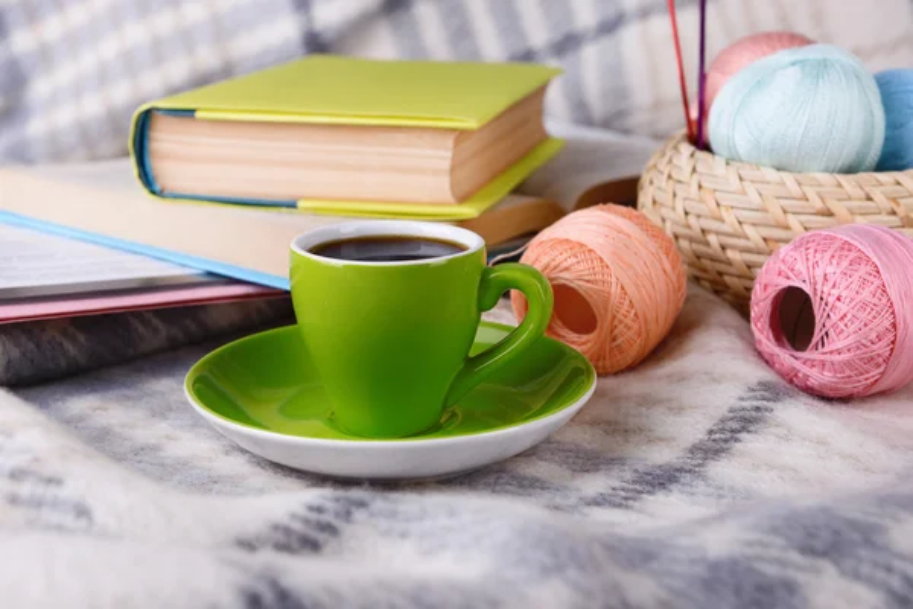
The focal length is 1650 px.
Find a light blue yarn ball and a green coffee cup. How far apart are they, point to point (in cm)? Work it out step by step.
Light blue yarn ball: at (801, 113), depth ≈ 65.2 cm
Green coffee cup: at (404, 322), depth ≈ 56.5 cm
Gap across the image ≈ 17.5 cm
Depth gap = 65.2 - 56.5 = 8.7 cm
Total distance = √(gap across the image² + depth gap²) = √(17.5² + 8.7²) = 19.5 cm
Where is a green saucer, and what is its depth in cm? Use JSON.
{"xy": [305, 408], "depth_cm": 61.1}
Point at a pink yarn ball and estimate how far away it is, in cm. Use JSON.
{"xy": [746, 58], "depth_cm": 73.5}
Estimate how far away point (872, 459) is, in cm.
58.0
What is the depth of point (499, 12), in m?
0.976
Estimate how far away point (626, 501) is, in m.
0.557
